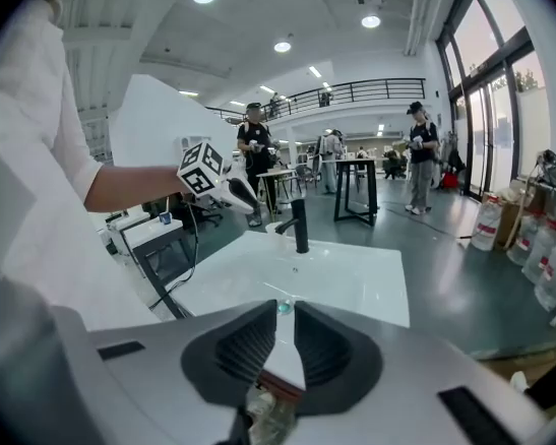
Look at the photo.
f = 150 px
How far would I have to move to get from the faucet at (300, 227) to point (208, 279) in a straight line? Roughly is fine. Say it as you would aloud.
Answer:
Thirty-two centimetres
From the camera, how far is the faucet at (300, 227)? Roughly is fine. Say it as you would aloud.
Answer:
Forty-five centimetres
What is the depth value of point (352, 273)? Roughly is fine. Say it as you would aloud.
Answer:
Thirty-six centimetres
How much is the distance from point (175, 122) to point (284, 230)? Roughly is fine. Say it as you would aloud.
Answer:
Three hundred eighty-one centimetres
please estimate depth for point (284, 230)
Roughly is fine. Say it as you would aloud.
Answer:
Forty-one centimetres
